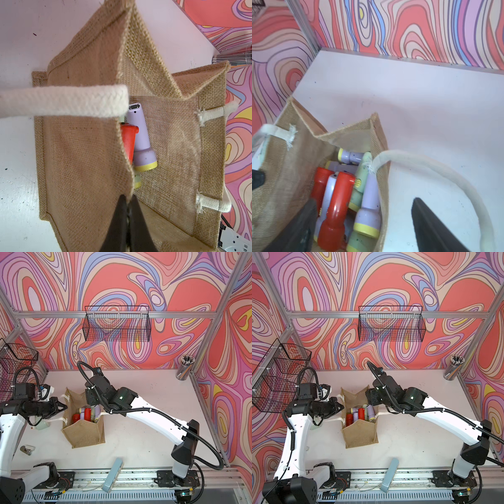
Going by depth from the camera, is the flashlights @ (336, 207) the nearer one relative to the spot at (417, 195)? (Y/N)
Y
Q: distance between the flashlights @ (336, 207) and the spot at (481, 16) in cm?
55.8
depth from camera for the spot at (304, 196)
(in cm)
29.3
How far is the spot at (327, 216) from me, looking through this camera in cm?
26.5
Which is at a greater distance from the camera, the spot at (278, 60) or the spot at (423, 14)?
spot at (278, 60)
Q: distance between the spot at (327, 216) and the spot at (423, 14) in cm?
55.5
Depth reading at the spot at (481, 16) in cm?
39.9
Can you measure the spot at (437, 156) to the spot at (417, 195) in cm?
11.1
